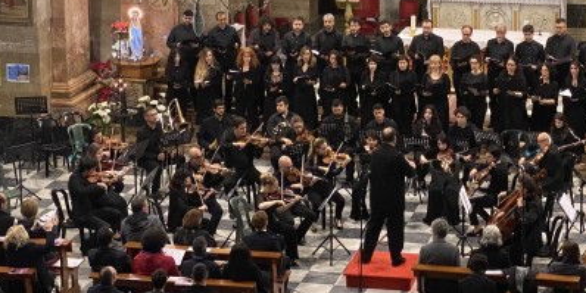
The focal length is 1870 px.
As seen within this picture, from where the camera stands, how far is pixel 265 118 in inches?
1006

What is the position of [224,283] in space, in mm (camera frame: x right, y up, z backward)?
(-673, -1346, -18404)

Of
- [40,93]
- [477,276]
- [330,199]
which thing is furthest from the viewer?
[40,93]

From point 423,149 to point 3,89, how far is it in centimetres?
721

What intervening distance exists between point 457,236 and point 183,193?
133 inches

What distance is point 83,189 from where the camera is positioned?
21469 mm

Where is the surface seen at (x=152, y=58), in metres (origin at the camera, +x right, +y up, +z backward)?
(-2.11, 1.32, -28.14)

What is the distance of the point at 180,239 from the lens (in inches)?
776

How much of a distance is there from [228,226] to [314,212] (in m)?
1.71

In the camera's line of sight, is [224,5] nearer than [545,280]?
No

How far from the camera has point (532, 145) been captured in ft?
74.6

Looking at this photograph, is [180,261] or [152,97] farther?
[152,97]

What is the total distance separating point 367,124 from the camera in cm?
2478

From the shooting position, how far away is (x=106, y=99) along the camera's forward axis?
27389 millimetres

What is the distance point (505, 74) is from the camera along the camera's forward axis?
24.8 m

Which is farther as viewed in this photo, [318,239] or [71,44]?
[71,44]

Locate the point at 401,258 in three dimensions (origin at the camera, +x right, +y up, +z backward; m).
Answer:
(1.22, -1.26, -21.00)

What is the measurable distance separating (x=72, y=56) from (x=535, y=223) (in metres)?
9.34

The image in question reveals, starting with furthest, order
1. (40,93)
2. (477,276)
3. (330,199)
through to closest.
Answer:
(40,93), (330,199), (477,276)

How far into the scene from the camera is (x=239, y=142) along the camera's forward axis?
2306cm

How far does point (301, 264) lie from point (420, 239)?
5.70ft

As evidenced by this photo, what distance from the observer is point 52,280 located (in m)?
19.4

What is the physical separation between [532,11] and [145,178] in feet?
29.1
